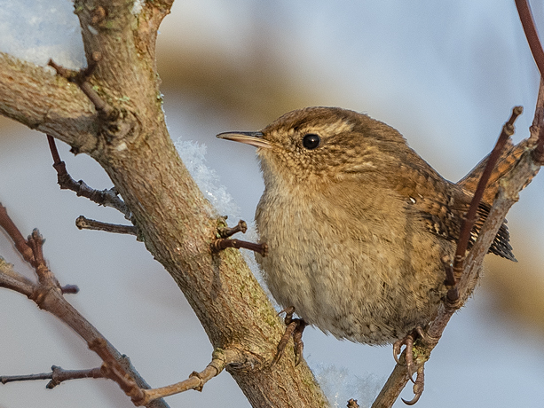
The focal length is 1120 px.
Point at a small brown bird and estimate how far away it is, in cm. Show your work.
Position in the image: (356, 223)
Endpoints: (279, 120), (429, 322)
Apparent size = √((429 - 279)² + (322 - 120)²) = 252 px
Real size ≈ 7.9 cm
Depth = focal length × real size / apparent size = 1120 × 7.9 / 252 = 35.1 cm
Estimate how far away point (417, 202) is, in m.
0.355
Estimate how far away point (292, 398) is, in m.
0.291
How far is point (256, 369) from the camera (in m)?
0.285
